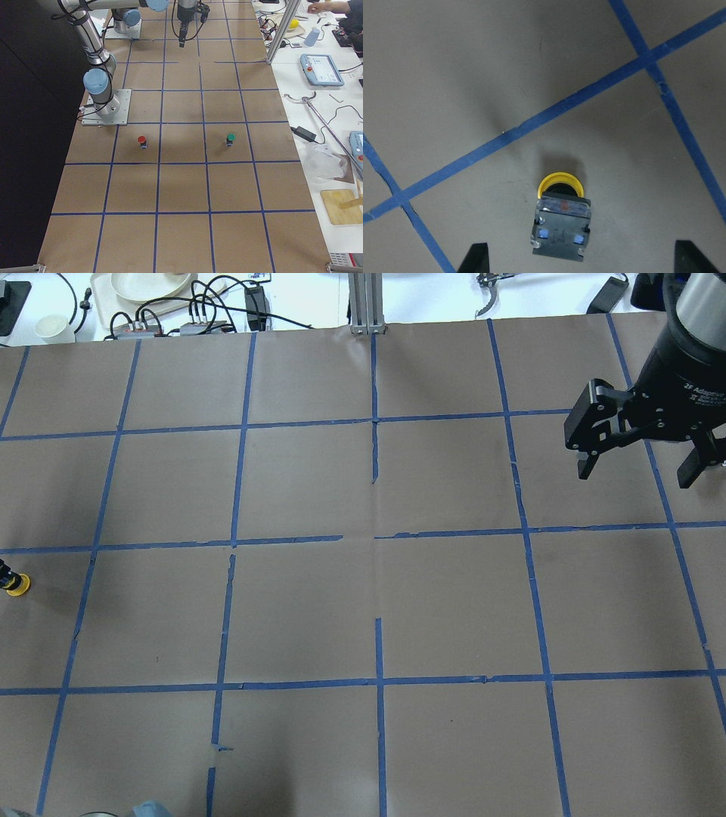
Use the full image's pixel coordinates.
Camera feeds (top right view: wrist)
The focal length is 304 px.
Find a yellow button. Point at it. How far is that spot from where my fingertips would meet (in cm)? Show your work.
Where the fingertips would meet: at (579, 248), depth ≈ 16.0 cm
Yellow button: at (560, 225), depth ≈ 19.7 cm
Forward = object depth - fingertip depth = 19.7 - 16.0 = 3.7 cm
Right of the fingertips ≈ -0.9 cm
Down from the fingertips ≈ -0.2 cm
Straight-line distance = √(forward² + right² + down²) = √(3.7² + (-0.9)² + (-0.2)²) = 3.8 cm
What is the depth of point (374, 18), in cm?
24.1
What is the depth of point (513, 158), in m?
0.258
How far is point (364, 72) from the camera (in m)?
0.248
